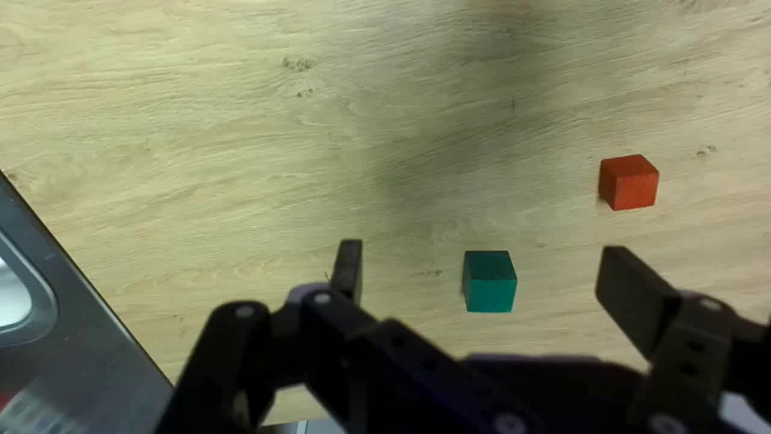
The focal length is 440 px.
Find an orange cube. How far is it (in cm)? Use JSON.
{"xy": [629, 182], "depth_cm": 41.2}
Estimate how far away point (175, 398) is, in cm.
8.2
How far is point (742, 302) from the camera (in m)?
0.56
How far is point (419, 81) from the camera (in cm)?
40.2
